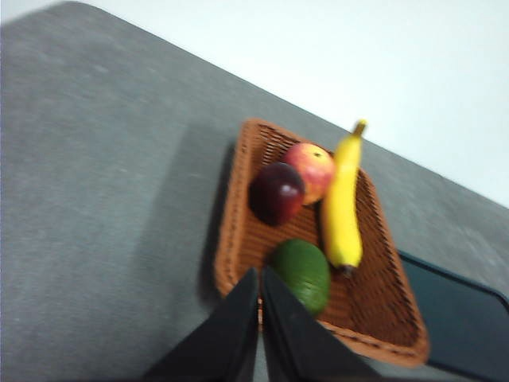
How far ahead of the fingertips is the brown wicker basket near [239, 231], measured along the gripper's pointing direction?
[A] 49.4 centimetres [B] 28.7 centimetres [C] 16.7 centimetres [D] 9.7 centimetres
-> C
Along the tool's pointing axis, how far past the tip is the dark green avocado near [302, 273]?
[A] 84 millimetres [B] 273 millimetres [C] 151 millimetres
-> C
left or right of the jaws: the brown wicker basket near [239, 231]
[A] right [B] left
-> B
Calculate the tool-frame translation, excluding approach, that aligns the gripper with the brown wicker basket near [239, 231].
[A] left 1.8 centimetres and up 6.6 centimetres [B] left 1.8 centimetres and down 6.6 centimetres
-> B
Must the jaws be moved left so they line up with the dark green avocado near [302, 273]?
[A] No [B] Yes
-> A
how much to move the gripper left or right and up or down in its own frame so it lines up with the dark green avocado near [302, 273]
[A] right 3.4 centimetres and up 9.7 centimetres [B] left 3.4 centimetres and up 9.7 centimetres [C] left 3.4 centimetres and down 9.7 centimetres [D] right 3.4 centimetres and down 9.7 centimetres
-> D
